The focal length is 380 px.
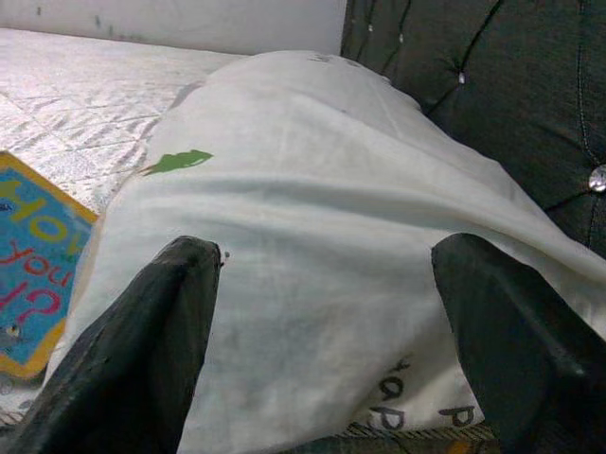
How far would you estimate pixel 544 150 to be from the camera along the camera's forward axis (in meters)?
0.31

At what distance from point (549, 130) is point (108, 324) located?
1.128ft

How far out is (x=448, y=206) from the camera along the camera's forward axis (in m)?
0.22

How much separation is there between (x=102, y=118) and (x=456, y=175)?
2.217 ft

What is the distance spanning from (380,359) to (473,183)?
122 millimetres

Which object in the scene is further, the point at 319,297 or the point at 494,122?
the point at 494,122

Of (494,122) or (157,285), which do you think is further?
(494,122)

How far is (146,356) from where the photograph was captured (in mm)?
60

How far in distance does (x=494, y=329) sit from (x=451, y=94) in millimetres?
469

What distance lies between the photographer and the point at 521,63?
1.131ft

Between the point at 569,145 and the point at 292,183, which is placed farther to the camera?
the point at 569,145

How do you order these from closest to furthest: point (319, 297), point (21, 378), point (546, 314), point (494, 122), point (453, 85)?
1. point (546, 314)
2. point (319, 297)
3. point (21, 378)
4. point (494, 122)
5. point (453, 85)

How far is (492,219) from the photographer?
21.7 cm

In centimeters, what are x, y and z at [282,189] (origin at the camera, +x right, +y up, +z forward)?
(-1.3, 2.1, 23.9)

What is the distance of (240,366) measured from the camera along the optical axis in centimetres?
22.7

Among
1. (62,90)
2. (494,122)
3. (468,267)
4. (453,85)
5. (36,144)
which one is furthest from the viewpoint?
(62,90)

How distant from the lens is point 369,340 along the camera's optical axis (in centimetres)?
22.7

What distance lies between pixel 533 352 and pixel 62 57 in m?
1.31

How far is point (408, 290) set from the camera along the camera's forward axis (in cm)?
22.1

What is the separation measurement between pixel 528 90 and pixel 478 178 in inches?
5.64

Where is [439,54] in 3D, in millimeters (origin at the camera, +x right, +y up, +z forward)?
(184, 229, 521)

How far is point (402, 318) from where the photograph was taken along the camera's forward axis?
22.5cm

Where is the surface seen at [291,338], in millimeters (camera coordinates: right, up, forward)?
(-7, -67, 227)
